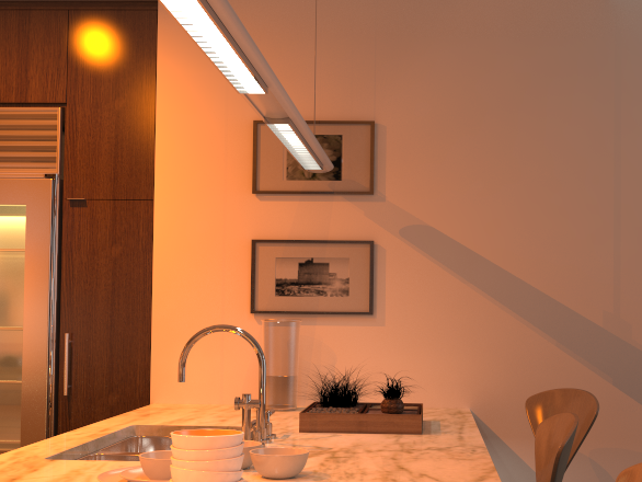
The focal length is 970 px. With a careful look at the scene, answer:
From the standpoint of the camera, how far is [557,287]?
12.6ft

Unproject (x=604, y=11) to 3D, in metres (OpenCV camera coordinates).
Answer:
(1.14, -0.93, 3.89)

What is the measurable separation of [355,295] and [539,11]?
4.50 ft

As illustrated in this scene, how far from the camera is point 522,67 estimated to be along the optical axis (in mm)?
3914

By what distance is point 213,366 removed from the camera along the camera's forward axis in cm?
396

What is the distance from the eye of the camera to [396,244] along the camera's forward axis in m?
3.92

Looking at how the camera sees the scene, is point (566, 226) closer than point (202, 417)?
No

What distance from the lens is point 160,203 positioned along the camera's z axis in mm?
4035

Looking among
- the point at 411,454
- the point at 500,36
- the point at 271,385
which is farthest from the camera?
the point at 500,36

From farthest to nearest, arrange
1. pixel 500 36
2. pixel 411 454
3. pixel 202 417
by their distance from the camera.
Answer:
pixel 500 36
pixel 202 417
pixel 411 454

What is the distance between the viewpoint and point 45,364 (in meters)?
4.05

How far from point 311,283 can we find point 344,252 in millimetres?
181

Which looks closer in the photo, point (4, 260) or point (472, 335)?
point (472, 335)

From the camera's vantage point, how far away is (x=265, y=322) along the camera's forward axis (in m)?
3.73

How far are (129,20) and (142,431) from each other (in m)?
1.80

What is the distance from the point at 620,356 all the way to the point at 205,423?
1.67 metres

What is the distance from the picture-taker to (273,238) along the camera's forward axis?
156 inches

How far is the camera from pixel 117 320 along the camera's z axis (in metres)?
4.06

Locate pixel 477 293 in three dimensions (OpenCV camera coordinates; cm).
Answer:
(63, 21, 387)

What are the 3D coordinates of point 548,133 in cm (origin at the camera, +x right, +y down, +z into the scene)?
(92, -44, 389)

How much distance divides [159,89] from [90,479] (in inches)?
86.8

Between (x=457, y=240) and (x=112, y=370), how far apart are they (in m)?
1.51

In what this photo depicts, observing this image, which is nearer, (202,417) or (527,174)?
(202,417)
